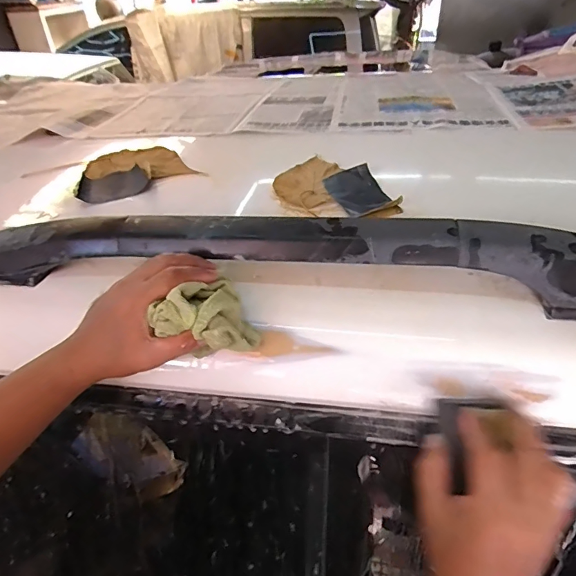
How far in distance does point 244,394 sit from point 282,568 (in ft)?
0.69

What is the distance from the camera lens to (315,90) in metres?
1.01

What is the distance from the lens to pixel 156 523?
1.592 ft

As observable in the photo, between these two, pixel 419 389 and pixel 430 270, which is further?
pixel 430 270

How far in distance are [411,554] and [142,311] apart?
0.38 m

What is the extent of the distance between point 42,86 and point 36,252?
1.22 meters

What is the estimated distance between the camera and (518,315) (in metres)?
0.40

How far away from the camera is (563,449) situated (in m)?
0.37

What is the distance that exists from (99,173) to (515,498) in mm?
670

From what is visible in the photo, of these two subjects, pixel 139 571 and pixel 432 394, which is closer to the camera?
pixel 432 394

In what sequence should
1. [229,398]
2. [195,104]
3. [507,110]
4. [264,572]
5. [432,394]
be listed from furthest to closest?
[195,104], [507,110], [264,572], [229,398], [432,394]

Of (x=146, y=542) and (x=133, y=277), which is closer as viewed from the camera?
(x=133, y=277)

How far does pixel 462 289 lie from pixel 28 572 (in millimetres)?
646

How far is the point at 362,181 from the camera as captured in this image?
576 mm

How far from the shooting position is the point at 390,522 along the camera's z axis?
442 mm

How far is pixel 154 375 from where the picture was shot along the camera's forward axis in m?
0.42

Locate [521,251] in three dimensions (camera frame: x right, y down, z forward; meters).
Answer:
(0.214, -0.033, 0.387)

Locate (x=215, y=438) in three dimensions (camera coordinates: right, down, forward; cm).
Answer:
(-7.6, 15.9, 44.6)

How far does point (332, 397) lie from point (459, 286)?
17.0 cm

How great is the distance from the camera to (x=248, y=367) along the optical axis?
0.41 m

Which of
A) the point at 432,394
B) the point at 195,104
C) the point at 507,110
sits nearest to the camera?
the point at 432,394

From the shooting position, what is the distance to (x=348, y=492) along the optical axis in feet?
1.44

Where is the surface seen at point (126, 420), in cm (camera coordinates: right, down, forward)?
(-17.4, 14.3, 45.6)
